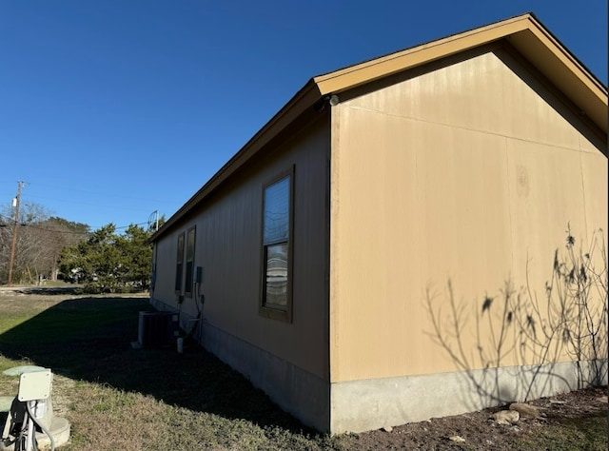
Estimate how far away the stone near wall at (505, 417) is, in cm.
393.6
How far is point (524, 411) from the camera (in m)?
4.14
